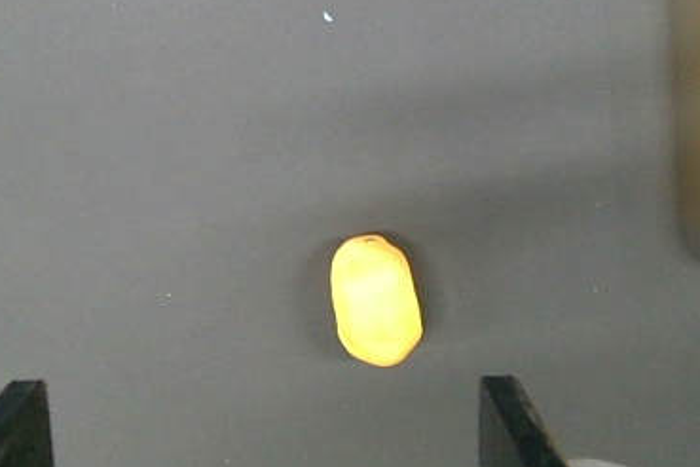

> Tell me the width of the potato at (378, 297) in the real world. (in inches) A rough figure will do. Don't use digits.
two inches
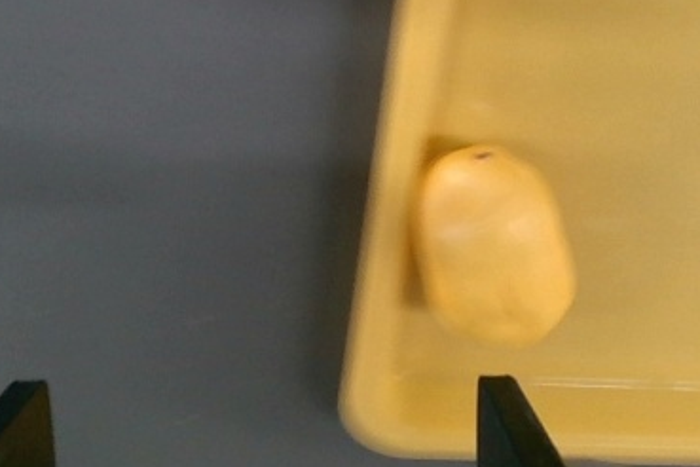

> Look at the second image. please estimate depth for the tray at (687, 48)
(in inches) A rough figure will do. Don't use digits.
twelve inches
